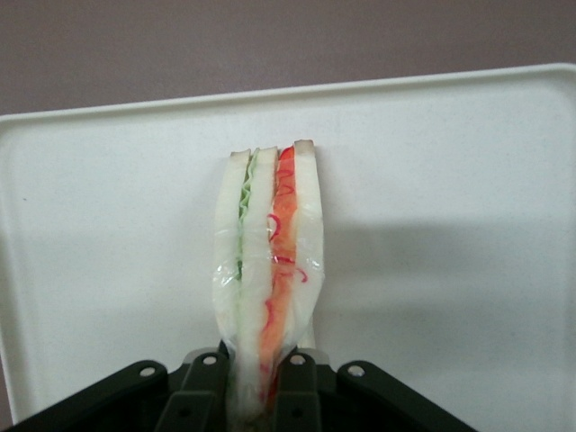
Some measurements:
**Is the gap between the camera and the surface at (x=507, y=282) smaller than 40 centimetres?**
Yes.

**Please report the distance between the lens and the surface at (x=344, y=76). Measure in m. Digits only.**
0.204

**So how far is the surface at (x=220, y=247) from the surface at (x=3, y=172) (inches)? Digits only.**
7.1

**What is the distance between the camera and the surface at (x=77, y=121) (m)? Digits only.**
0.221

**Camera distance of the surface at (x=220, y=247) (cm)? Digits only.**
15.5

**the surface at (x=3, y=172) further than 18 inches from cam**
No.

